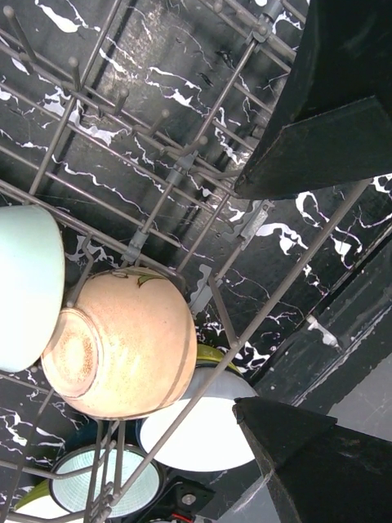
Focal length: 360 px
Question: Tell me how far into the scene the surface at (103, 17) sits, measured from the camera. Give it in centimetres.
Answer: 27.0 centimetres

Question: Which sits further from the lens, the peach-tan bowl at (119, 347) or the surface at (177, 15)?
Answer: the surface at (177, 15)

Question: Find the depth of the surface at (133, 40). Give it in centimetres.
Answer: 27.8 centimetres

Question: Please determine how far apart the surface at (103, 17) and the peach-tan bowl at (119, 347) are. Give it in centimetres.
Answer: 23.9 centimetres

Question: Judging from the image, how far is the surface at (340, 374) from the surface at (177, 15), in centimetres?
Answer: 41.2 centimetres

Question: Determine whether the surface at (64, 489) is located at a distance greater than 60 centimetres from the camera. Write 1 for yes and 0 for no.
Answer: 0

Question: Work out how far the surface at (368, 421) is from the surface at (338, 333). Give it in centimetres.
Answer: 16.9 centimetres

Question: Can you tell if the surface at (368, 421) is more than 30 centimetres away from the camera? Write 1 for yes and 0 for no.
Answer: 1

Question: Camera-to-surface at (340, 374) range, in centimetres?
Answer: 43.3 centimetres

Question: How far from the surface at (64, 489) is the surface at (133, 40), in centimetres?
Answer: 42.6 centimetres

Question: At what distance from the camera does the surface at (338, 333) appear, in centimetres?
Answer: 41.1 centimetres

